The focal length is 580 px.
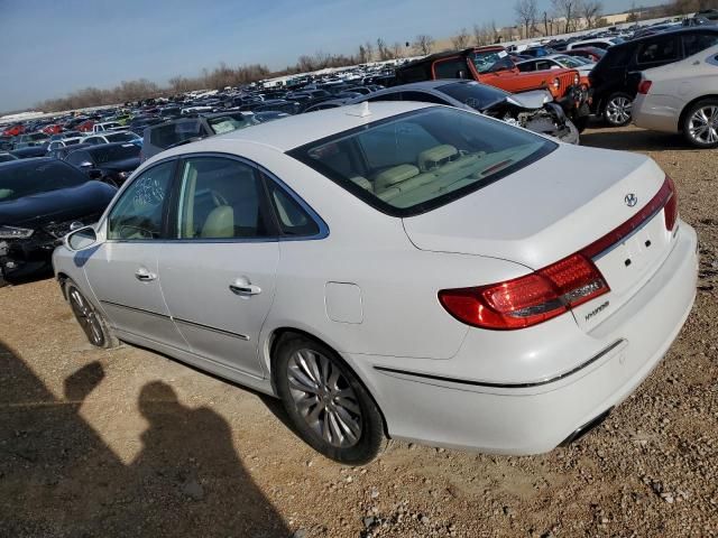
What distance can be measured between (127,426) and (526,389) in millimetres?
2598

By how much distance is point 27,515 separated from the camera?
2922 millimetres

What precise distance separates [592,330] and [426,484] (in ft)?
3.55

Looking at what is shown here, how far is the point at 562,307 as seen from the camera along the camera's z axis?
6.63 feet

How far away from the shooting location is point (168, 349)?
371cm

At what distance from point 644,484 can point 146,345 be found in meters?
3.09

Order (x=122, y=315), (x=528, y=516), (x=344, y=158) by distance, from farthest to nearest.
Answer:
(x=122, y=315) → (x=344, y=158) → (x=528, y=516)

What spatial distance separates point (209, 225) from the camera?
3150mm

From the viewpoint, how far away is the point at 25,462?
133 inches

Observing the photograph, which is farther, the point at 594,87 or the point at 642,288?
the point at 594,87

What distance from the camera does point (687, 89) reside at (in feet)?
24.9

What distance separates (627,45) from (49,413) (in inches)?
409

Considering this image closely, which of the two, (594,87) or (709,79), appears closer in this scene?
(709,79)

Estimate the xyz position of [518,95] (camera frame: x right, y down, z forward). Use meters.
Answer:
(2.37, -2.57, 8.63)

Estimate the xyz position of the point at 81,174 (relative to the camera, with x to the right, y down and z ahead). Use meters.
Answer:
(-3.88, -1.32, 8.12)

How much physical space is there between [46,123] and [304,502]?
62176mm

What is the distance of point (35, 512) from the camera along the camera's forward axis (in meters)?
2.93

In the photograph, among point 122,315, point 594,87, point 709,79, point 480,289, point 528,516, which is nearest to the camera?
point 480,289

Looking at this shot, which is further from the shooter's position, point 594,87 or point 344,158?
point 594,87

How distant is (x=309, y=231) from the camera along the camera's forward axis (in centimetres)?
256

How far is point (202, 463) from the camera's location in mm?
3092

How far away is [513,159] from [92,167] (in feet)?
35.6

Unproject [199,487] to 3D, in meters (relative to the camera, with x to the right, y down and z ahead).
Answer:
(-0.80, 1.09, 2.91)
